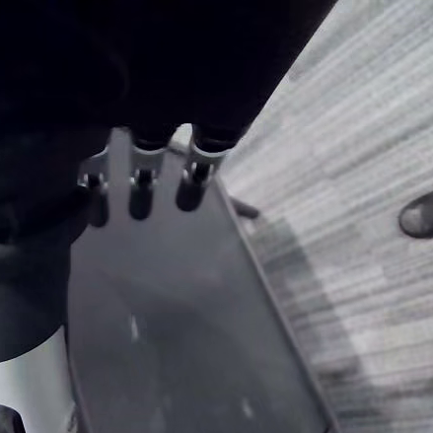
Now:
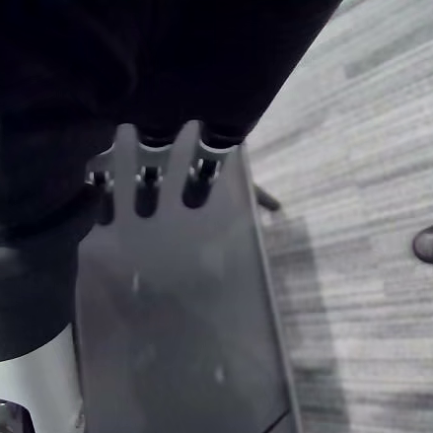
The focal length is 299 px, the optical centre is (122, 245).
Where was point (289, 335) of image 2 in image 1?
[304, 340]
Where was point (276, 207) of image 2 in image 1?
[256, 214]
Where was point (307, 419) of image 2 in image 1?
[346, 427]
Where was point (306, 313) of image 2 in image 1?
[314, 313]
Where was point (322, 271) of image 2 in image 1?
[317, 268]
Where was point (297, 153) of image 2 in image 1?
[262, 159]
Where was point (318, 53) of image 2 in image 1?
hidden
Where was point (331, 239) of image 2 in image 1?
[318, 234]
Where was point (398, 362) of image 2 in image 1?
[421, 345]
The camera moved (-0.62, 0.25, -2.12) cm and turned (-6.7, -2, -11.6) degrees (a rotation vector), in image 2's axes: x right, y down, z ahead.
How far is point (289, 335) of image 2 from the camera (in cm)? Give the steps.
In image 1: (304, 340)
Lens distortion: small
Without the rotation = (304, 340) rotated by (6.7, 2, 11.6) degrees = (292, 339)
Shift in y = 339 - 335 = 4 px, too small to triangulate
Depth by eye ~ 61.4 cm
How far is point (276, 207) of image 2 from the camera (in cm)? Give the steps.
In image 1: (256, 214)
Lens distortion: small
Without the rotation = (256, 214) rotated by (6.7, 2, 11.6) degrees = (278, 207)
Shift in x = 278 - 276 = 2 px, too small to triangulate
Depth by eye ~ 64.7 cm
